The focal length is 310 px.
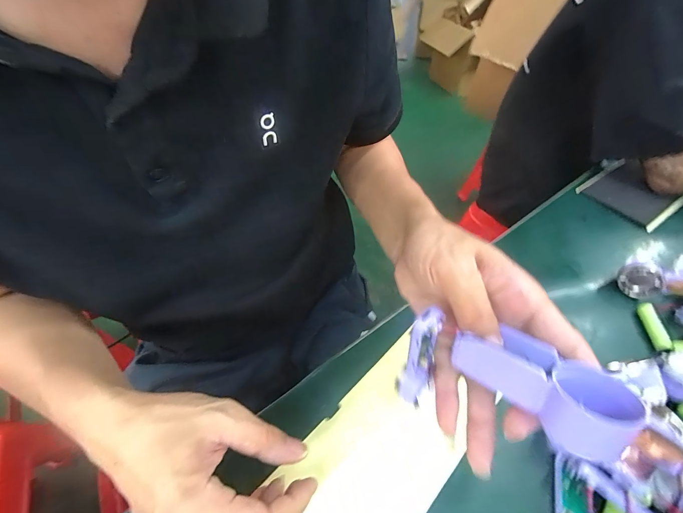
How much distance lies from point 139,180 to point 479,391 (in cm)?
26.8

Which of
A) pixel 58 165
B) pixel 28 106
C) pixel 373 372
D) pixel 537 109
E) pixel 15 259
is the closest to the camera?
pixel 28 106

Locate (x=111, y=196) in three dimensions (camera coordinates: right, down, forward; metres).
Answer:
(-0.157, -0.041, 0.209)

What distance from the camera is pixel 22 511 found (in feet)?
1.735

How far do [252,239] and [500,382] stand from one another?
247 millimetres

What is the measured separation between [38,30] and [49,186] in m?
0.088

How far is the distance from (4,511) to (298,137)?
2.546ft

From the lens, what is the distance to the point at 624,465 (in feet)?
0.719

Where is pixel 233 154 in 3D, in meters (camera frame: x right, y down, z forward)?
(-0.086, -0.081, 0.244)

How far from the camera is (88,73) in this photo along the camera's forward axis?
0.520 ft

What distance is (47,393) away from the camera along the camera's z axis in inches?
8.61

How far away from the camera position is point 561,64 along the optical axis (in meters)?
0.576

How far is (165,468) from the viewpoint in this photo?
0.176 meters

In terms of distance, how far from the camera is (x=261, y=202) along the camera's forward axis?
292 millimetres

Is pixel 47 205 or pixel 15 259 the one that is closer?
pixel 47 205

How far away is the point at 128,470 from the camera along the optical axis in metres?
0.185

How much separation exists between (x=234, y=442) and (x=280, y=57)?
10.37 inches

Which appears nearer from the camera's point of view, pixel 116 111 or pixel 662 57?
pixel 116 111

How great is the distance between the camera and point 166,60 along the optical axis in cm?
15.0

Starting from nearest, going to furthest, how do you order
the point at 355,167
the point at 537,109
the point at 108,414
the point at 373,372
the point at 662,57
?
the point at 108,414 < the point at 373,372 < the point at 355,167 < the point at 662,57 < the point at 537,109

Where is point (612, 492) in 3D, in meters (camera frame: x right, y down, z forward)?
(0.198, 0.173, 0.224)

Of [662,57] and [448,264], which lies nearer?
[448,264]

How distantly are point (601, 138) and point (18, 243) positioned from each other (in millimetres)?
774
